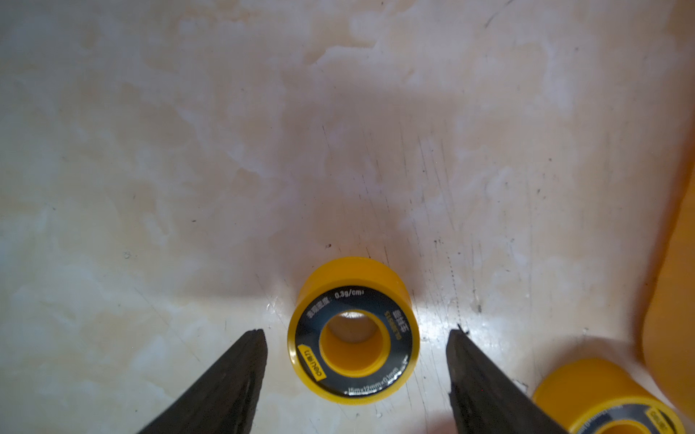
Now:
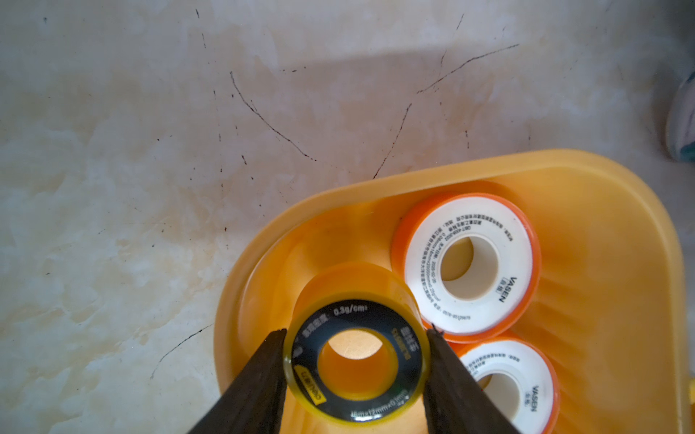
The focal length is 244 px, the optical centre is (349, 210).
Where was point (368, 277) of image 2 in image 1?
moved
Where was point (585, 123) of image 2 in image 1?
out of view
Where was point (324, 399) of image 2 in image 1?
moved
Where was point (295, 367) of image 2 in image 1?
moved
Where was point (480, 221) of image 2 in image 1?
out of view
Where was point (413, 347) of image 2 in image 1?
moved
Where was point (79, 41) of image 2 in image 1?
out of view
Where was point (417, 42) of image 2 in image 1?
out of view
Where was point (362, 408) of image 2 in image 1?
moved
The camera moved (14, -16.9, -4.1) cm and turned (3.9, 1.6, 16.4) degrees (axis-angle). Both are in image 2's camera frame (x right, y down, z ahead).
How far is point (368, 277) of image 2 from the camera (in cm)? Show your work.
Match in image 1: it moved, so can't triangulate
Depth by eye ≈ 8.8 cm
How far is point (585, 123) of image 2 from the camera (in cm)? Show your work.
Match in image 1: out of view, so can't triangulate
Depth by eye ≈ 13.7 cm
